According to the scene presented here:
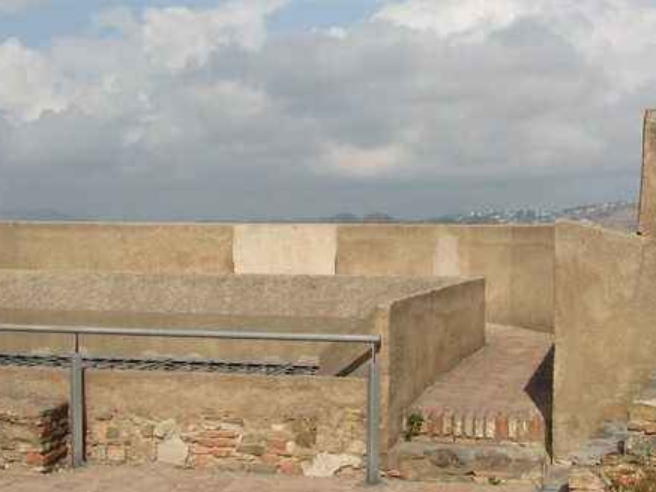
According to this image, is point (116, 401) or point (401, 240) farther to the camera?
point (401, 240)

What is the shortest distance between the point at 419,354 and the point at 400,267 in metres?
4.07

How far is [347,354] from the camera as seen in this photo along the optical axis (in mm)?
8000

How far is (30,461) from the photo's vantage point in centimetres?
720

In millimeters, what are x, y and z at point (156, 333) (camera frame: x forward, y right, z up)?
(7117, -1149, -592)

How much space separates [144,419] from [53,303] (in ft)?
11.6

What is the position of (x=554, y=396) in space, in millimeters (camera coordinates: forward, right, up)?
(6951, 1511, -1006)

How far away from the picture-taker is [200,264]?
39.1ft

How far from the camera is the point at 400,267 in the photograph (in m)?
12.1

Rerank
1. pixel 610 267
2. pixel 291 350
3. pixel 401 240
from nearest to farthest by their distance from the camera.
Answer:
pixel 610 267 → pixel 291 350 → pixel 401 240

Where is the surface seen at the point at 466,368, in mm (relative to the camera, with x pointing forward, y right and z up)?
(9456, 1248, -1106)

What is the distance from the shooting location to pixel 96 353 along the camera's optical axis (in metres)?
10.2

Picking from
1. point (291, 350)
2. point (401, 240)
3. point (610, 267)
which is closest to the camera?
point (610, 267)

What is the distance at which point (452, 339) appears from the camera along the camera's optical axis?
9.36 m

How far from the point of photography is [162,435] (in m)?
7.35

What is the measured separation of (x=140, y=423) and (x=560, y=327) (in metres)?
2.98

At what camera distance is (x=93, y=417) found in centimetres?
748

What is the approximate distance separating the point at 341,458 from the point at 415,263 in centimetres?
535

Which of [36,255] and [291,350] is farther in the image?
[36,255]

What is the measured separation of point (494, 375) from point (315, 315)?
1.73 metres

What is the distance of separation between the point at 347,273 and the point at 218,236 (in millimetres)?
1522

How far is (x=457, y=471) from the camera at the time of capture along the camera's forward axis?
22.7 ft

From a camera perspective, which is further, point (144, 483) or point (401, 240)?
point (401, 240)
